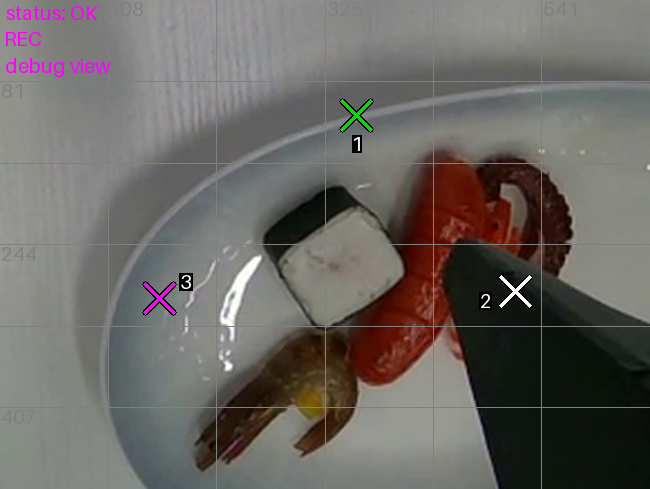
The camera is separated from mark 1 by 314 mm.
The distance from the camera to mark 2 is 126 mm.
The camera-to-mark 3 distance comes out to 320 mm.
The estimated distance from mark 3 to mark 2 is 213 mm.
